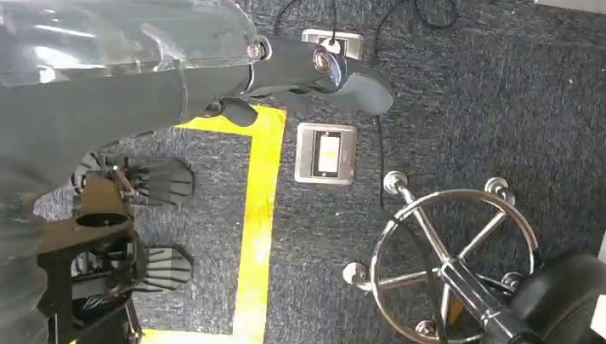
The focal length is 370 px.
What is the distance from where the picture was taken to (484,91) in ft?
2.375

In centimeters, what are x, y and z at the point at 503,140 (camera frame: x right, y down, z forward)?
(40.0, -6.2, 73.7)

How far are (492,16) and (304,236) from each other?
22.06 inches

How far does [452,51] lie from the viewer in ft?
2.339

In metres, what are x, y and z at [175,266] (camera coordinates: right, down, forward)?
(-0.262, 0.193, 0.750)

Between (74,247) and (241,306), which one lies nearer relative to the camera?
(74,247)

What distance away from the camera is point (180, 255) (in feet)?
2.460

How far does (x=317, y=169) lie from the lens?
0.738m

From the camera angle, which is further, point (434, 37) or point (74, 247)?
point (434, 37)

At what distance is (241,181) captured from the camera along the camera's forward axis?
741 mm

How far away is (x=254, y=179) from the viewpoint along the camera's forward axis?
0.740 meters

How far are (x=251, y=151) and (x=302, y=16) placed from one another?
0.272 m

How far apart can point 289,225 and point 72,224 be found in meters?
0.459

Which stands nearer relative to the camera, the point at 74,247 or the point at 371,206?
the point at 74,247

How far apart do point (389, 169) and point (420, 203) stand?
117mm

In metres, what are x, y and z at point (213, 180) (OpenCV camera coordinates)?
(-0.179, 0.018, 0.739)

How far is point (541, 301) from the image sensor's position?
0.576m

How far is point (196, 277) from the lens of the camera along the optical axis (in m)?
0.764

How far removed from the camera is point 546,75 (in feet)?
2.377

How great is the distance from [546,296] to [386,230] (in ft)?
0.877

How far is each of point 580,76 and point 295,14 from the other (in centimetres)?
56.9
